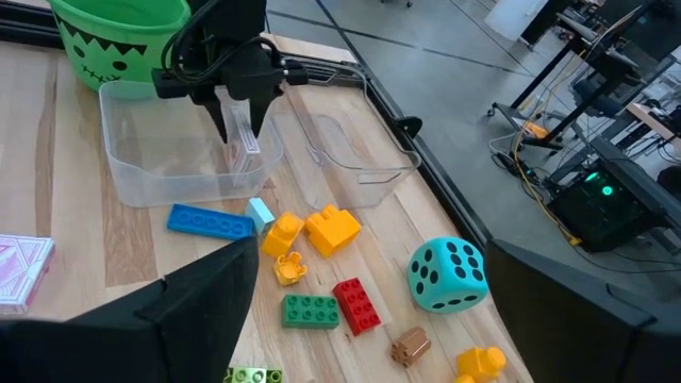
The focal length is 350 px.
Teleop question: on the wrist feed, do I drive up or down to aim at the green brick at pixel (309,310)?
down

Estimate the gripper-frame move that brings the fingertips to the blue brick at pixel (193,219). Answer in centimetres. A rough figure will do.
left 19 centimetres, down 12 centimetres, forward 28 centimetres

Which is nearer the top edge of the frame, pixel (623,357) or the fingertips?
the fingertips

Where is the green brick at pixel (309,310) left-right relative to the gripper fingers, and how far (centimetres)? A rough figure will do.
left 5 centimetres

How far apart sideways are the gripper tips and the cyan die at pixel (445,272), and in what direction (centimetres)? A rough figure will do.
right 12 centimetres

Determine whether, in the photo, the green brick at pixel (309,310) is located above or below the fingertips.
below

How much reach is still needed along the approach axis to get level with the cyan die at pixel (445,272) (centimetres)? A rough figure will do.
29 centimetres

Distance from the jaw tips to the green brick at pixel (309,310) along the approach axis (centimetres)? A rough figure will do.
23 centimetres

